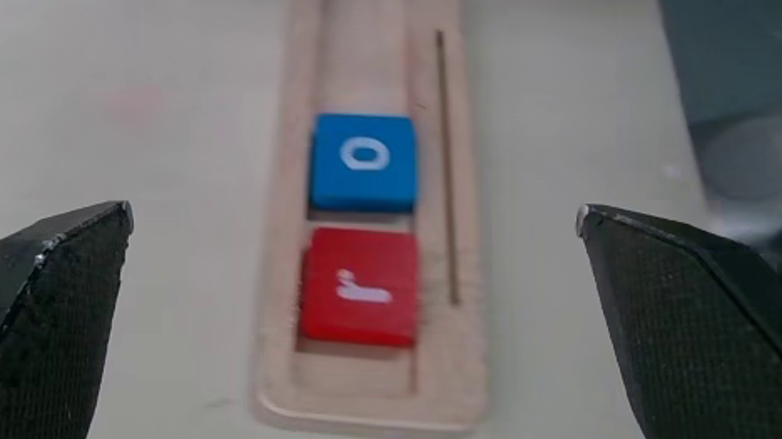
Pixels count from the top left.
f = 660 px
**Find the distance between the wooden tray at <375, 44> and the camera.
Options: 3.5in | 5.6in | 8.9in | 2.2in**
8.9in

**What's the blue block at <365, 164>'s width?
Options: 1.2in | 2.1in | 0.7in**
1.2in

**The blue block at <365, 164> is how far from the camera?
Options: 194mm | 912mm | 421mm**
194mm

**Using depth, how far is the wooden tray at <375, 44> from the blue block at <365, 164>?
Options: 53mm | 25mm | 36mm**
53mm

